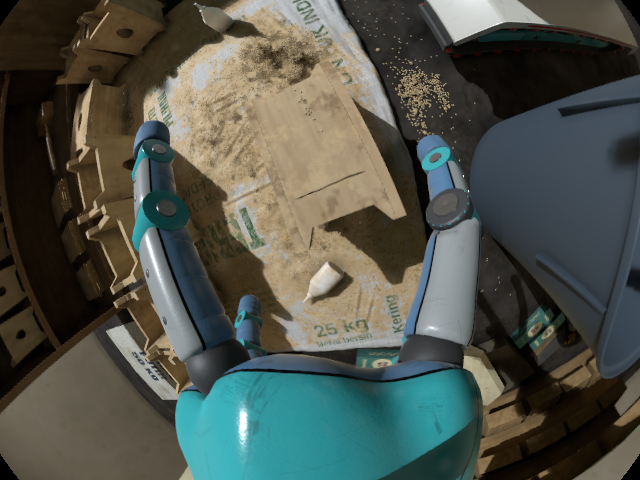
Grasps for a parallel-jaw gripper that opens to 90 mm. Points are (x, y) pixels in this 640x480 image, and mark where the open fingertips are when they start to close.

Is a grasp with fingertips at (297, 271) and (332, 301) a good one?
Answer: Yes

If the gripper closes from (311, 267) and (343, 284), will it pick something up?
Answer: Yes

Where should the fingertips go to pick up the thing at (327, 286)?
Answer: [[306, 272], [332, 294]]

